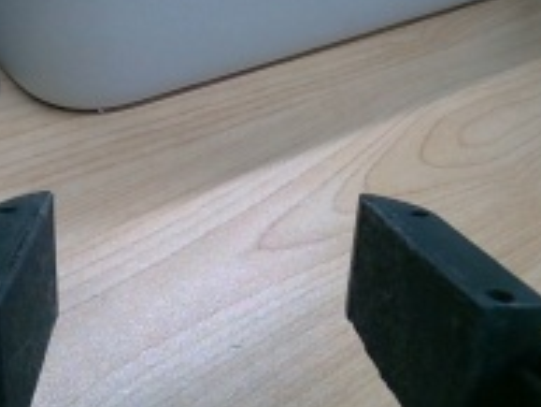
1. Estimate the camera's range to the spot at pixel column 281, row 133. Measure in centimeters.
About 21.2 centimeters.
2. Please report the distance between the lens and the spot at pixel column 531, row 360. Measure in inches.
About 2.9 inches.
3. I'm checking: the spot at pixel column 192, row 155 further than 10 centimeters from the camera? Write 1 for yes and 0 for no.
1
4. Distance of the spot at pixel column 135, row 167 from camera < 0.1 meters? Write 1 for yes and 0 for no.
0
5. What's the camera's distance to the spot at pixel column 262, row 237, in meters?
About 0.176 meters.
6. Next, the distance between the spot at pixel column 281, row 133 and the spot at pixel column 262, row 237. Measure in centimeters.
About 4.9 centimeters.
